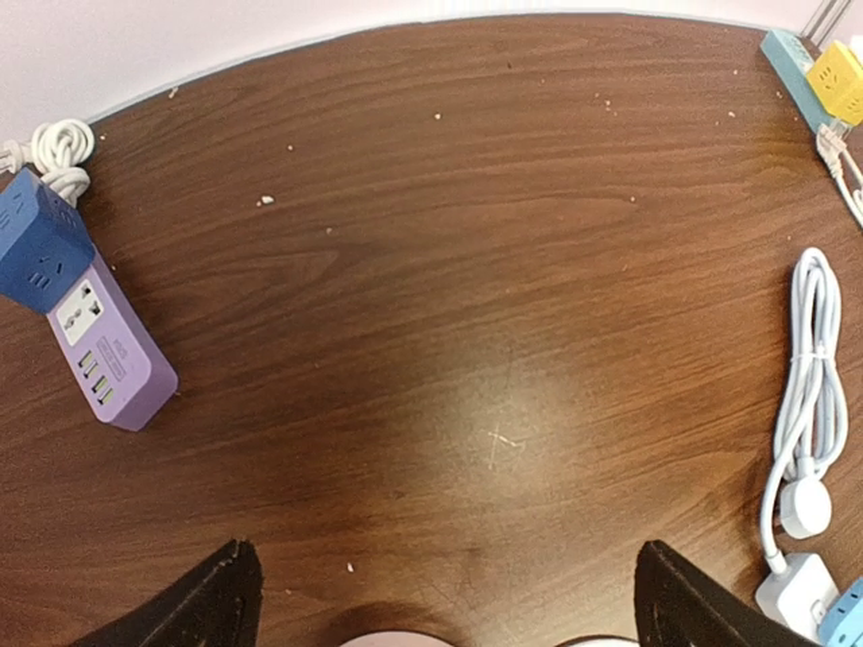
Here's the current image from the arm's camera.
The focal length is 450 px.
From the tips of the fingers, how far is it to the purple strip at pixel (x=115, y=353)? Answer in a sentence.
The fingertips are 23.2 cm from the purple strip at pixel (x=115, y=353).
